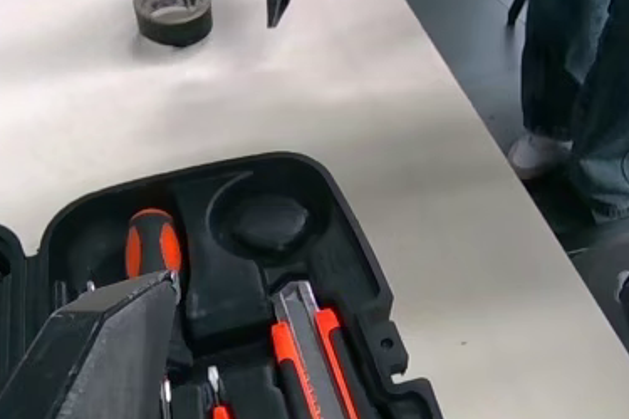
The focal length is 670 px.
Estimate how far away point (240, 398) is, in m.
0.254
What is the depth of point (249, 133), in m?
0.369
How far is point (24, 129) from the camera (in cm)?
37.4
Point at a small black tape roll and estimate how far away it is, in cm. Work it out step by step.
Pixel: (166, 20)
Endpoints: (136, 14), (210, 14)
Size in pixels = 210 - 136 = 74 px
Actual size: about 4.7 cm
Depth = focal length * actual size / size in pixels = 670 * 4.7 / 74 = 42.6 cm
